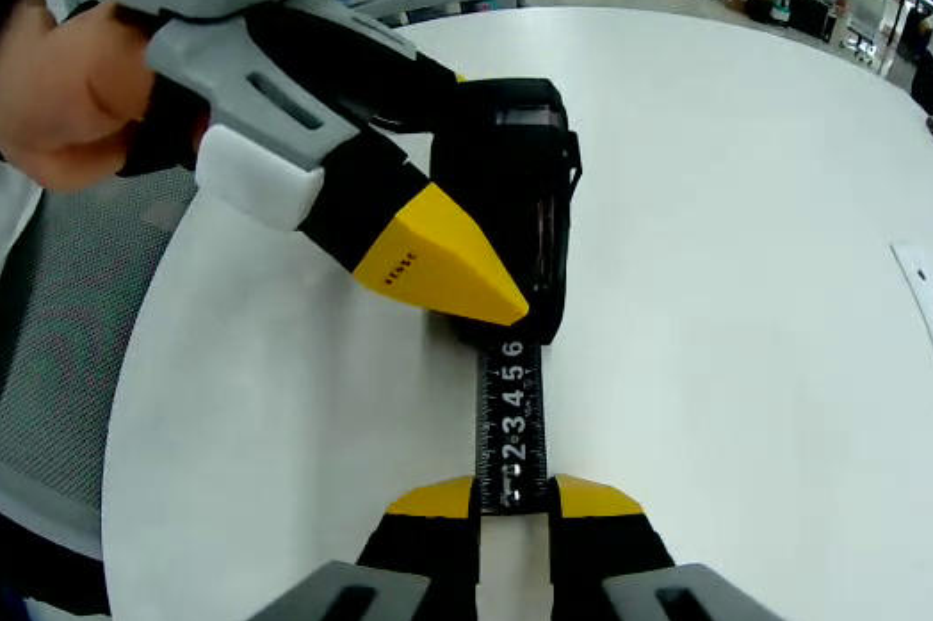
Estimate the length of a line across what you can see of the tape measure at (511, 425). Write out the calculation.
True size ≈ 2.2 cm
Edges: (477, 428), (544, 424)
Apparent size = √((544 - 477)² + (428 - 424)²) = 67 px
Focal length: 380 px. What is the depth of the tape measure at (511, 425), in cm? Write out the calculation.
Distance from the camera = focal length × true size / apparent size = 380 × 2.2 / 67 = 12.5 cm
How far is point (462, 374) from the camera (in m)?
0.150
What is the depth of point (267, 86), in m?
0.064
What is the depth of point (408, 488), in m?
0.127
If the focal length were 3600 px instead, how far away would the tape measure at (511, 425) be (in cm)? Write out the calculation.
Distance from the camera = focal length × true size / apparent size = 3600 × 2.2 / 67 = 118.2 cm
